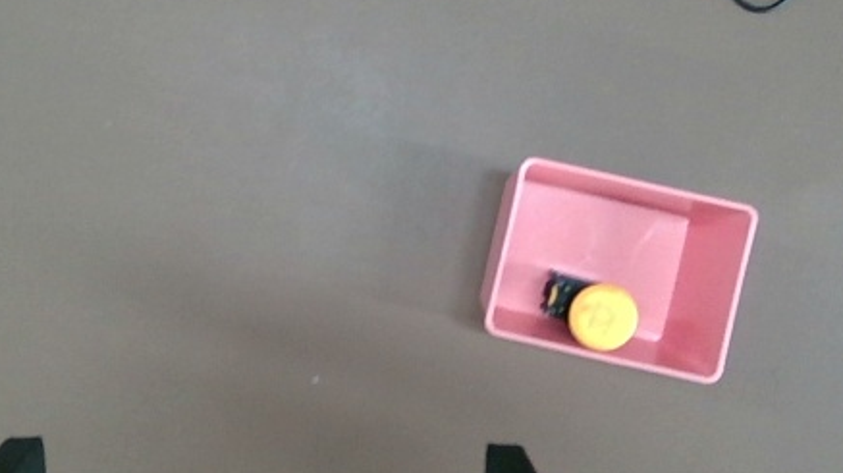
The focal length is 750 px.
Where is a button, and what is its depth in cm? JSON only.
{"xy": [597, 313], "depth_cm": 43.3}
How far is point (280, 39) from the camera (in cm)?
51.9
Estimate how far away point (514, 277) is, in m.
0.514
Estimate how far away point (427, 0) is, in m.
0.515
